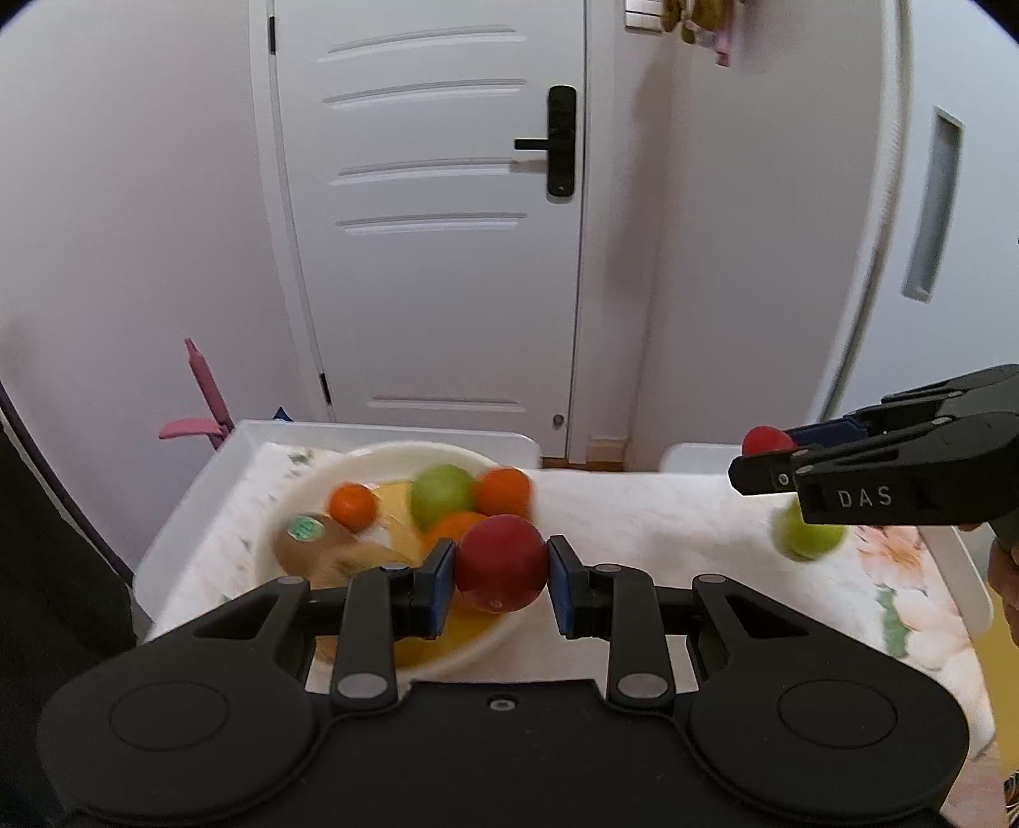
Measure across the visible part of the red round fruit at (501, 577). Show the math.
Physical size ≈ 3.0 cm
Edges: (501, 515), (501, 613)
Size in the image = 613 − 515 = 98 px
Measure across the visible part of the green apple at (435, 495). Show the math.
Physical size ≈ 4.8 cm
Edges: (409, 508), (474, 477)
Size in the image = √((474 − 409)² + (508 − 477)²) = 72 px
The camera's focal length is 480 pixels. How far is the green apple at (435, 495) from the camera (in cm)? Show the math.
Distance from the camera = focal length × physical size / size in the image = 480 × 4.8 / 72 = 32.0 cm
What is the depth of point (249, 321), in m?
1.06
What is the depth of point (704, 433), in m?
0.76
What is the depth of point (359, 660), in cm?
6.7
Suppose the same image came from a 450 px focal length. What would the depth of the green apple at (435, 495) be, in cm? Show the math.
Distance from the camera = focal length × physical size / size in the image = 450 × 4.8 / 72 = 30.0 cm
